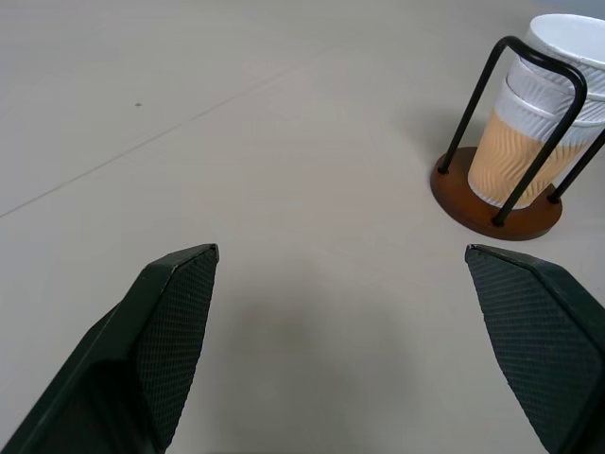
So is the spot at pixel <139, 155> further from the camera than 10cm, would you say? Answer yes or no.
yes
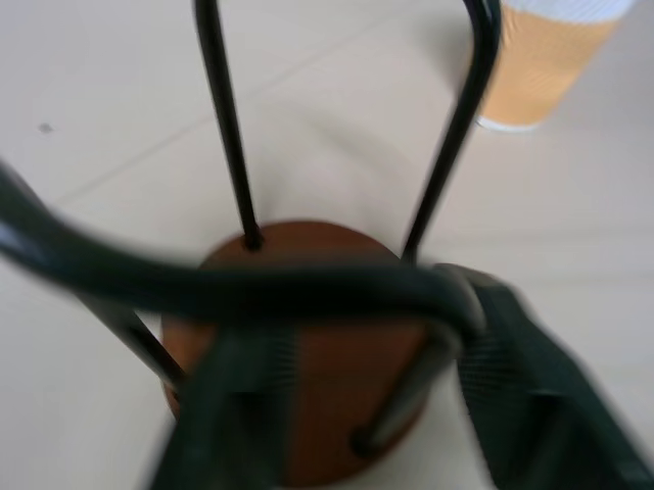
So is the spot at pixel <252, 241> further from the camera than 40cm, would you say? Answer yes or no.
no
